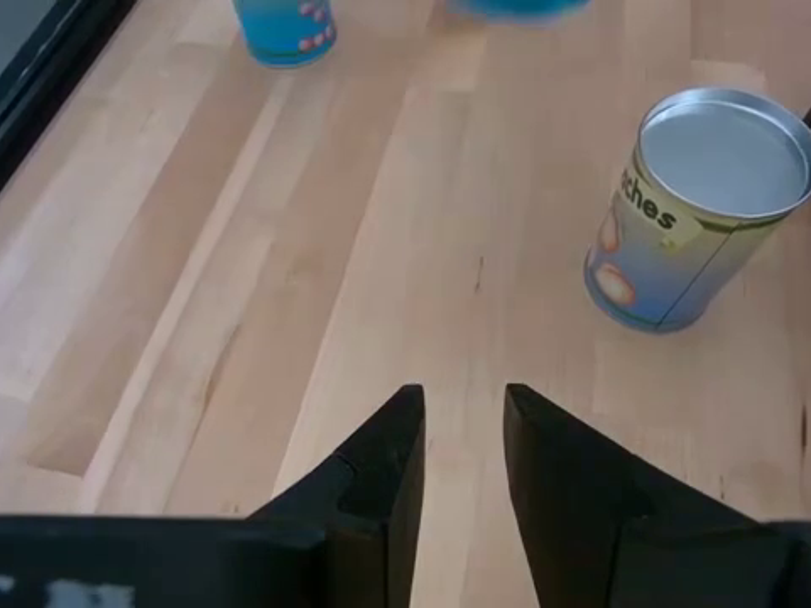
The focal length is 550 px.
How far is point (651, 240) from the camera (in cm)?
22.8
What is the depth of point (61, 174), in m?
0.35
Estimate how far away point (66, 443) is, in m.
0.27
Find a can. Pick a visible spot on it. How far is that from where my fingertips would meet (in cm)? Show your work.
Where the fingertips would meet: pixel (461, 405), depth ≈ 11.0 cm
Can: pixel (722, 171), depth ≈ 20.8 cm
Forward = object depth - fingertip depth = 20.8 - 11.0 = 9.8 cm
Right of the fingertips ≈ 10.9 cm
Down from the fingertips ≈ -7.2 cm
Distance = sqrt(forward^2 + right^2 + down^2) = sqrt(9.8^2 + 10.9^2 + (-7.2)^2) = 16.3 cm
